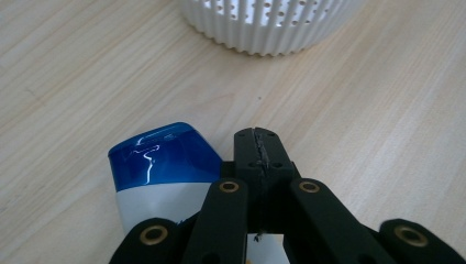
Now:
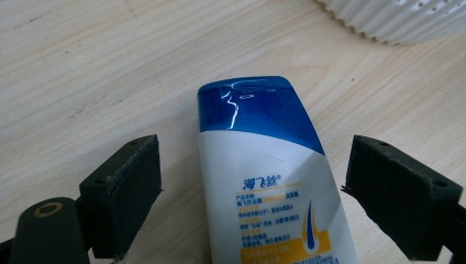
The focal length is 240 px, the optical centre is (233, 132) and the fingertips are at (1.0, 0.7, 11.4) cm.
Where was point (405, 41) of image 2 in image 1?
[295, 49]
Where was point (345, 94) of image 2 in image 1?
[256, 113]
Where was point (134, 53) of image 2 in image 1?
[48, 137]
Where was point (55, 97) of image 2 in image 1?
out of view
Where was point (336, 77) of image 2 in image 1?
[244, 100]
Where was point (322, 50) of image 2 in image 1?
[224, 79]
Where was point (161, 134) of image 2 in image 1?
[88, 206]
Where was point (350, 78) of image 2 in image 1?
[256, 98]
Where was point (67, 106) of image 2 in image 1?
out of view
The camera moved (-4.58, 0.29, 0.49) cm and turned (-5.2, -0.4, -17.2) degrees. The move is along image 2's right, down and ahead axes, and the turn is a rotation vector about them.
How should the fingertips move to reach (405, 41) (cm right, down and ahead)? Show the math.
Same point in image 1: (295, 49)
Lens distortion: small
Without the rotation = (295, 49) rotated by (5.2, 0.4, 17.2) degrees = (325, 47)
Parallax in x = 325 - 405 = -80 px
Pixels from centre = 325 - 233 = 92 px
Depth = (focal length * move right - pixels from centre * move ahead) / parallax = (240 * (-4.58) - 92 * 0.49) / (-80) = (-1099.2 - 45.08) / (-80) = -1144.28 / (-80) = 14.3 cm
Right of the camera ~ 10.4 cm
Down from the camera ~ -5.5 cm
Offset = (right, down, depth) - fingertips = (10.4, -5.5, 14.3) - (1.0, 0.7, 11.4) = (9.4, -6.2, 2.9) cm
Between the fingers? no
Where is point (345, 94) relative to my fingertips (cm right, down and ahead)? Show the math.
Same point in image 1: (256, 113)
Lens distortion: small
Without the rotation = (256, 113) rotated by (5.2, 0.4, 17.2) degrees = (266, 99)
Parallax in x = 266 - 345 = -79 px
Pixels from centre = 266 - 233 = 33 px
Depth = (focal length * move right - pixels from centre * move ahead) / parallax = (240 * (-4.58) - 33 * 0.49) / (-79) = (-1099.2 - 16.17) / (-79) = -1115.37 / (-79) = 14.1 cm
Right of the camera = (x - centre x) * depth / focal length = (345 - 233) * 14.1 / 240 = 6.6 cm
Down from the camera = (y - centre y) * depth / focal length = (94 - 132) * 14.1 / 240 = -2.2 cm
Offset = (right, down, depth) - fingertips = (6.6, -2.2, 14.1) - (1.0, 0.7, 11.4) = (5.6, -2.9, 2.7) cm
Between the fingers? no
